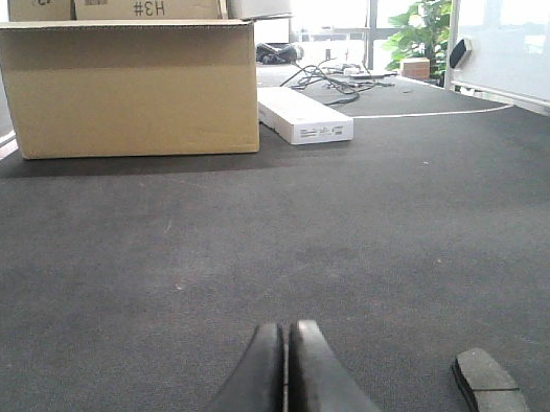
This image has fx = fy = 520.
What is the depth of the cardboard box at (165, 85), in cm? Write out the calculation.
True size ≈ 45.6 cm
Endpoints: (6, 91), (255, 83)
Size in pixels = √((255 - 6)² + (91 - 83)²) = 249 px
Distance from the camera = focal length × true size / size in pixels = 520 × 45.6 / 249 = 95.2 cm
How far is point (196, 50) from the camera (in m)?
0.957
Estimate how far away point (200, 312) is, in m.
0.479
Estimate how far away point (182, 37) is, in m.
0.943
